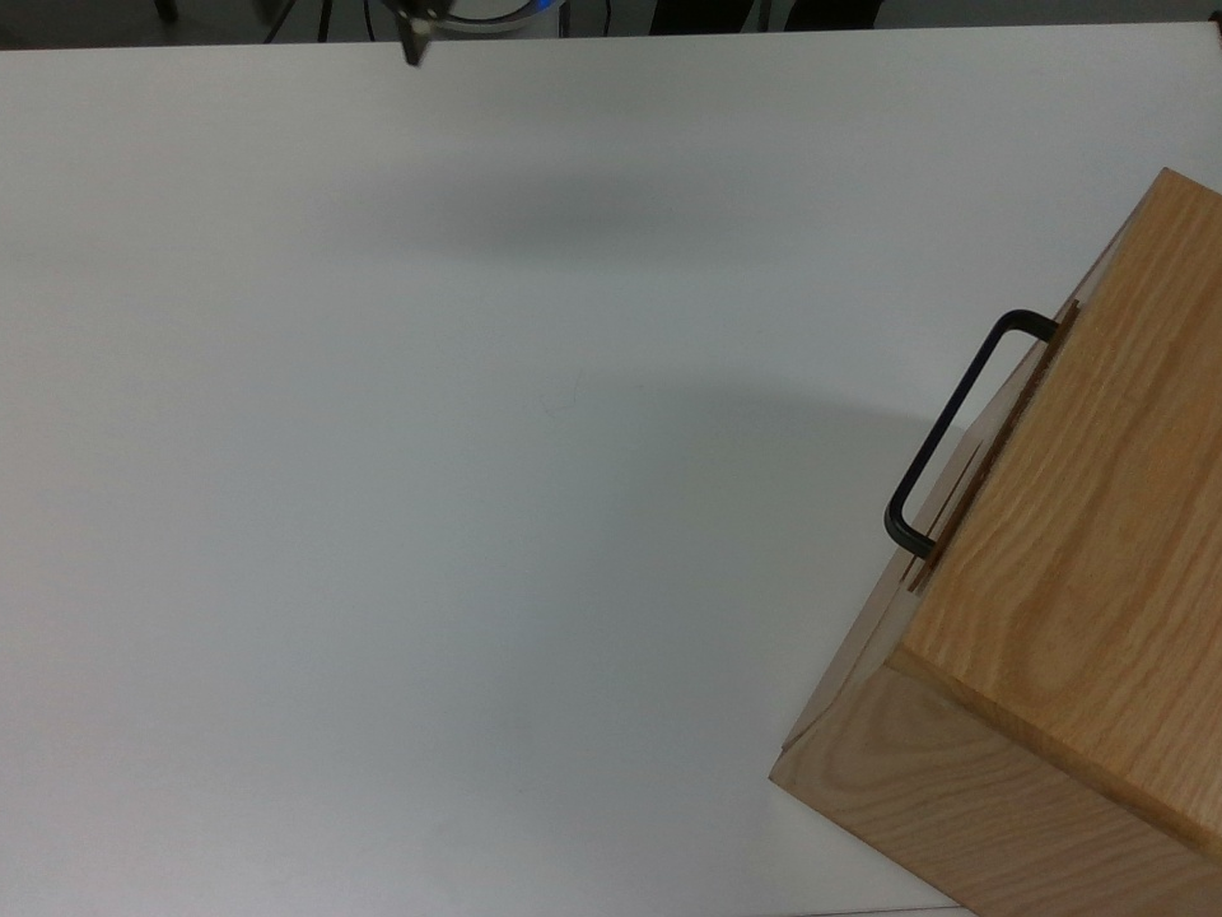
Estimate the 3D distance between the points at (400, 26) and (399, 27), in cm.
0.2
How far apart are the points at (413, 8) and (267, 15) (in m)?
0.106
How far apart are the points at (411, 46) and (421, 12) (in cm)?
2.8
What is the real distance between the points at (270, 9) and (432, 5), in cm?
12.2
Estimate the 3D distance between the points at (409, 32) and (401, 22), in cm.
1.1
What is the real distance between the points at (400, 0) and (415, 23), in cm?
2.2
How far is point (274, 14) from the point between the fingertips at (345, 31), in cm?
4.4
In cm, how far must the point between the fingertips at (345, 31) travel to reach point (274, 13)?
4.4
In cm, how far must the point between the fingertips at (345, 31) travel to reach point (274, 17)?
4.4
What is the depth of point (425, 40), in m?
0.635
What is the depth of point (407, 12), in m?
0.608
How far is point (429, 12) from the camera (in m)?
0.600
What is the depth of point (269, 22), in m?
0.664
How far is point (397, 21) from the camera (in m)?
0.620
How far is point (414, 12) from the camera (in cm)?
61.2
